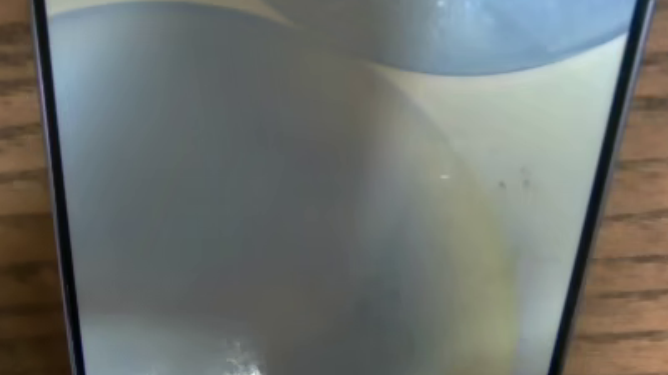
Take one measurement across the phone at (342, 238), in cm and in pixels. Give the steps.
Physical size ≈ 7.3 cm
Edges: (59, 238), (592, 238)
Size in pixels = 592 - 59 = 533 px
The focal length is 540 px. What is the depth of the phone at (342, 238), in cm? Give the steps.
Depth = focal length × physical size / size in pixels = 540 × 7.3 / 533 = 7.4 cm
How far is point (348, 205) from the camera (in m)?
0.07
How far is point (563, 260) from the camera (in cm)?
7.5
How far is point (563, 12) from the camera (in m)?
0.06
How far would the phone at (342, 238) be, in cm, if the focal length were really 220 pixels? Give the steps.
Depth = focal length × physical size / size in pixels = 220 × 7.3 / 533 = 3.0 cm
